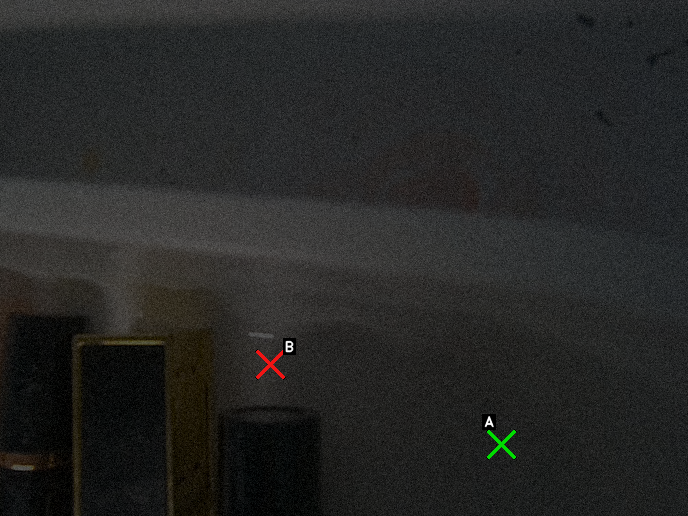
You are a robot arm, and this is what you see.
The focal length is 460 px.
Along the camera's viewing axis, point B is 10.7 cm out.
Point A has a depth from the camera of 10.3 cm.
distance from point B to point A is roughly 5.1 cm
